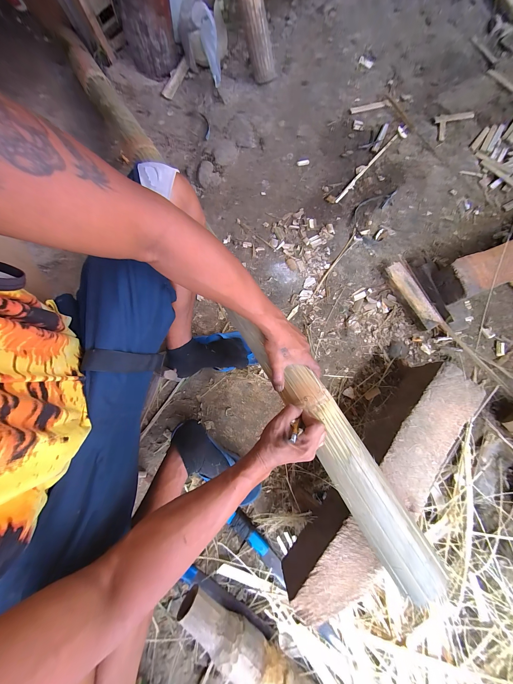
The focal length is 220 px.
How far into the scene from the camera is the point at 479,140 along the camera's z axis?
851mm

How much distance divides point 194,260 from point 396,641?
2.874 ft

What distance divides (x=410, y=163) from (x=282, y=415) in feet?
3.411

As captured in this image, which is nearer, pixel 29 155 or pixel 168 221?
pixel 29 155

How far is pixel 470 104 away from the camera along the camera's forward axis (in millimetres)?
925

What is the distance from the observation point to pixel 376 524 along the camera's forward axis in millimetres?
352

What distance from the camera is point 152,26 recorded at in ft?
2.356

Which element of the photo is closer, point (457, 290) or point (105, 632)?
point (105, 632)

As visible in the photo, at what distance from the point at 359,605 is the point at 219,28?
198.2 centimetres

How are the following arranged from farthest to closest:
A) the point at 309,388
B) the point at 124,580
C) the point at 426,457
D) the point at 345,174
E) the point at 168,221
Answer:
the point at 345,174, the point at 426,457, the point at 309,388, the point at 124,580, the point at 168,221

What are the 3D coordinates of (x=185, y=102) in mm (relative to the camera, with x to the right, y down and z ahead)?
(-283, -961, 871)

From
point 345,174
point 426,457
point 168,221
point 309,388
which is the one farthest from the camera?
point 345,174

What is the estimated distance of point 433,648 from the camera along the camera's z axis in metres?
0.481

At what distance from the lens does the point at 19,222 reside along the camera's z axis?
13.9 cm

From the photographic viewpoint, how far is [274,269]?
0.720 m

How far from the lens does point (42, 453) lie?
0.692 feet

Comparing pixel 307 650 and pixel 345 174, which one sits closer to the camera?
pixel 307 650

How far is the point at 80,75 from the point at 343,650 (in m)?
1.771

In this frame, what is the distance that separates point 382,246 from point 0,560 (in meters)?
0.983

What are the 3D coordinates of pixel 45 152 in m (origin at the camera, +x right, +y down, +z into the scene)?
(-0.133, -0.120, 0.137)

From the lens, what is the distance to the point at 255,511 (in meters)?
0.559

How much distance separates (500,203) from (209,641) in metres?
1.516

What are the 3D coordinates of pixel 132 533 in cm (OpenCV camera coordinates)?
(-16.0, 24.6, 28.0)
